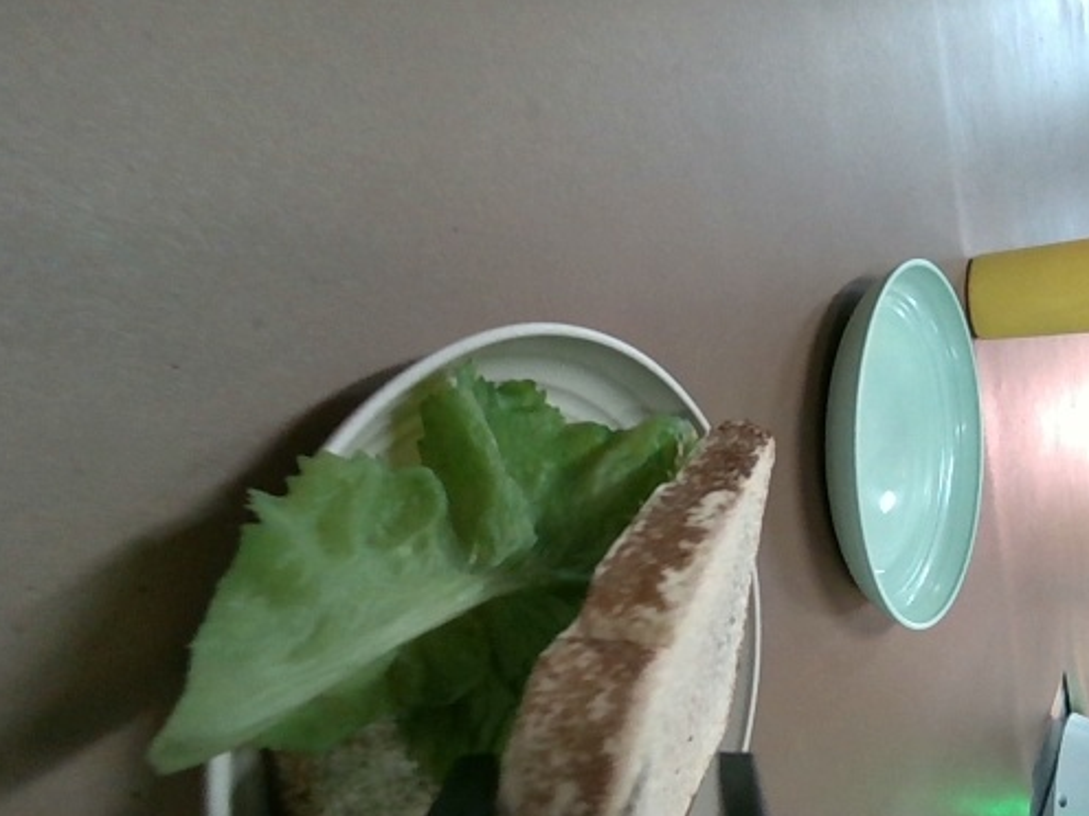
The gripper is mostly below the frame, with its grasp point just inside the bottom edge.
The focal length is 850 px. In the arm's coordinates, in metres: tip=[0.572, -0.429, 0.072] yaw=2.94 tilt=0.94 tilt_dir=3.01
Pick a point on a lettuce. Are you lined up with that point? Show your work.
Lettuce: at (374, 580)
Where the gripper would land if it went straight down: (610, 799)
Offset right in the image ≈ -0.020 m
Offset up in the image ≈ 0.042 m
Image right, in the arm's axes = (cos(yaw), sin(yaw)) = (cos(2.94), sin(2.94)) = (-0.980, 0.200)
Image up, in the arm's axes = (-sin(yaw), cos(yaw)) = (-0.200, -0.980)
Move = offset right × image right + offset up × image up = -0.020 × (-0.980, 0.200) + 0.042 × (-0.200, -0.980) = (0.011, -0.045) m
Target = tip + move = (0.572, -0.429) + (0.011, -0.045) = (0.583, -0.474) m
Length of the move = √(0.011² + (-0.045)²) = 0.046 m
Lined up (within 0.02 m)? 0.046 ≥ 0.02, so no
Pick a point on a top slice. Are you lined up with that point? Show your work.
Top slice: at (635, 692)
Where the gripper would land if it went straight down: (610, 799)
Offset right in the image ≈ -0.016 m, after correcting for the viewing angle (in raw pixels, the point is right of the landing spot)
Offset up in the image ≈ 0.027 m
Image right, in the arm's axes = (cos(yaw), sin(yaw)) = (cos(2.94), sin(2.94)) = (-0.980, 0.200)
Image up, in the arm's axes = (-sin(yaw), cos(yaw)) = (-0.200, -0.980)
Move = offset right × image right + offset up × image up = -0.016 × (-0.980, 0.200) + 0.027 × (-0.200, -0.980) = (0.010, -0.030) m
Target = tip + move = (0.572, -0.429) + (0.010, -0.030) = (0.582, -0.459) m
Length of the move = √(0.010² + (-0.030)²) = 0.032 m
Lined up (within 0.02 m)? 0.032 ≥ 0.02, so no
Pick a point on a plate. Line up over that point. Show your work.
Plate: at (547, 349)
Where the gripper would land if it went straight down: (610, 799)
Offset right in the image ≈ 0.053 m, after correcting for the viewing angle (in raw pixels, the point is left of the landing spot)
Offset up in the image ≈ 0.097 m
Image right, in the arm's axes = (cos(yaw), sin(yaw)) = (cos(2.94), sin(2.94)) = (-0.980, 0.200)
Image up, in the arm's axes = (-sin(yaw), cos(yaw)) = (-0.200, -0.980)
Move = offset right × image right + offset up × image up = 0.053 × (-0.980, 0.200) + 0.097 × (-0.200, -0.980) = (-0.071, -0.084) m
Target = tip + move = (0.572, -0.429) + (-0.071, -0.084) = (0.501, -0.513) m
Length of the move = √((-0.071)² + (-0.084)²) = 0.110 m
Lined up already (within 0.02 m)? 0.110 ≥ 0.02, so no
